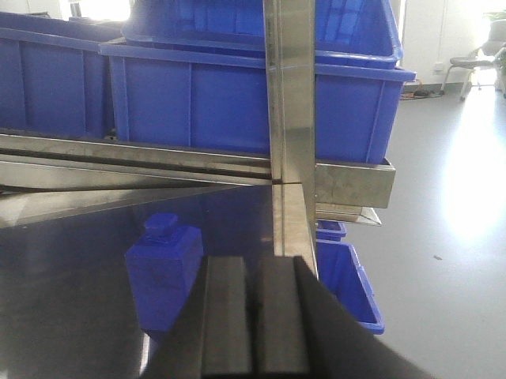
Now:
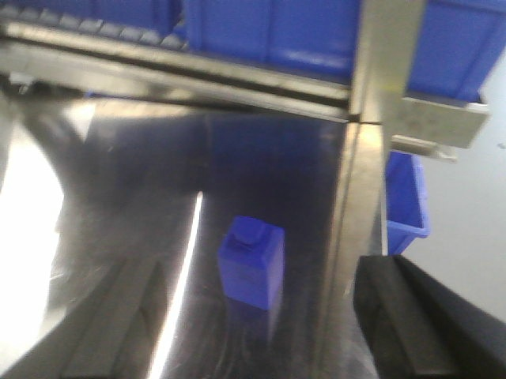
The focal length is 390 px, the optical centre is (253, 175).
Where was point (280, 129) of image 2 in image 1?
[209, 200]
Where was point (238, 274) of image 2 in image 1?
[151, 274]
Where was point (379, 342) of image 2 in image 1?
on the gripper
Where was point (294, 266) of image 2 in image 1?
hidden
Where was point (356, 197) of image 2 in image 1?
[285, 237]
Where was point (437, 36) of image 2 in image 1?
[334, 108]
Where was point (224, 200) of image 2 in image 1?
hidden
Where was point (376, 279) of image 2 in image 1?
on the gripper
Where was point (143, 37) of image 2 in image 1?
[75, 141]
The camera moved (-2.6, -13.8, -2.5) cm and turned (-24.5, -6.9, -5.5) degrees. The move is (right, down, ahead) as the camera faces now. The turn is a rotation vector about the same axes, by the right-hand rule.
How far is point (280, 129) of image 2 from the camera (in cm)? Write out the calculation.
In image 1: (209, 200)
Lens distortion: small
Without the rotation = (209, 200) rotated by (24.5, 6.9, 5.5) degrees = (262, 25)
Parallax in y = 25 − 129 = -104 px
Pixels from centre = 25 − 175 = -150 px
Depth = (focal length × move down − pixels from centre × move ahead) ÷ parallax = (390 × (-13.8) − (-150) × (-2.5)) ÷ (-104) = (-5382 − 375) ÷ (-104) = -5757 ÷ (-104) = 55.4 cm
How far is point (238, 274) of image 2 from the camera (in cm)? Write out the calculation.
In image 1: (151, 274)
Lens distortion: small
Without the rotation = (151, 274) rotated by (24.5, 6.9, 5.5) degrees = (201, 96)
Parallax in y = 96 − 274 = -178 px
Pixels from centre = 96 − 175 = -79 px
Depth = (focal length × move down − pixels from centre × move ahead) ÷ parallax = (390 × (-13.8) − (-79) × (-2.5)) ÷ (-178) = (-5382 − 197.5) ÷ (-178) = -5579.5 ÷ (-178) = 31.3 cm
